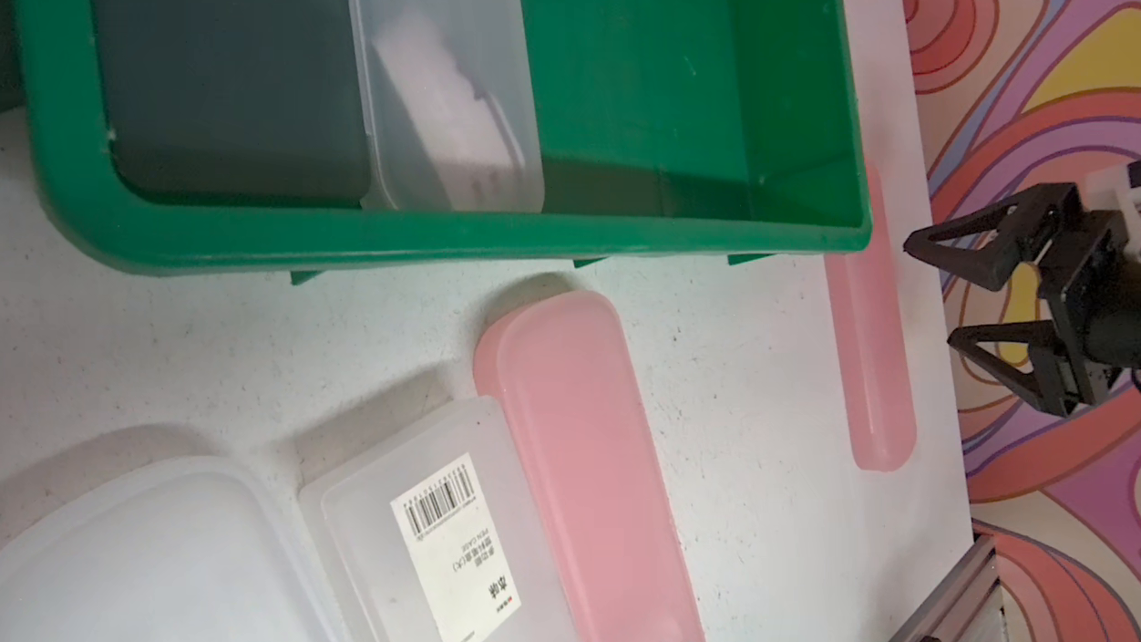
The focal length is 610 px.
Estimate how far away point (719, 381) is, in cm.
34.2
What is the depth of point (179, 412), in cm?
17.3
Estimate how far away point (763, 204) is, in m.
0.37
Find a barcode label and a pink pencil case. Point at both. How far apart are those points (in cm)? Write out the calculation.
Barcode label: at (450, 491), depth ≈ 19.7 cm
Pink pencil case: at (553, 365), depth ≈ 24.3 cm
Difference in the image plane ≈ 5.4 cm
Depth difference = 24.3 - 19.7 = 4.6 cm
Straight-line distance = √(difference in the image plane² + depth difference²) = √(5.4² + 4.6²) = 7.1 cm
